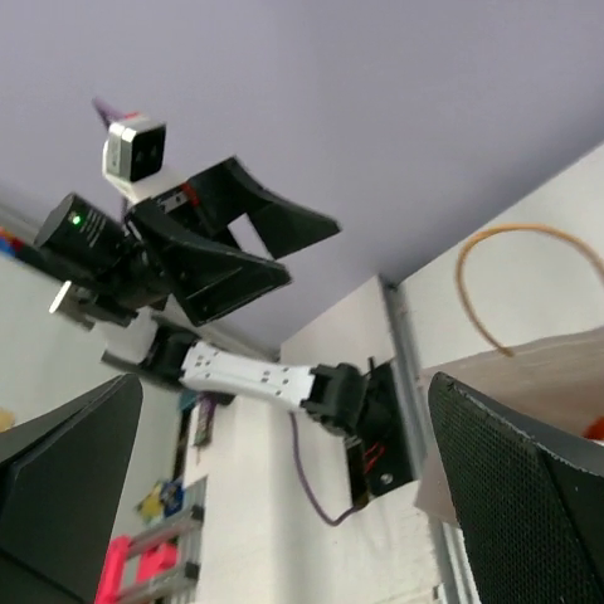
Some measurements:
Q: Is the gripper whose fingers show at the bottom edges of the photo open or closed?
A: It is open, with a wide gap between its two fingers.
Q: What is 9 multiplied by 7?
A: 9 multiplied by 7 is 63.
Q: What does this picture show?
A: A tilted wrist-camera view shows a black and white robot arm with a two-fingered gripper mounted at a white work surface, with an orange cord to the right and dark gripper fingers in the foreground.
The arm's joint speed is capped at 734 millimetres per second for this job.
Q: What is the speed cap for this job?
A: 734 millimetres per second
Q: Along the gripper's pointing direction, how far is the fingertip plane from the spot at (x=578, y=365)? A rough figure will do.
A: About 113 mm along the axis.
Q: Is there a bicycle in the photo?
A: No, there is no bicycle in view.
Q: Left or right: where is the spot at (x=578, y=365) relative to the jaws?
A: right
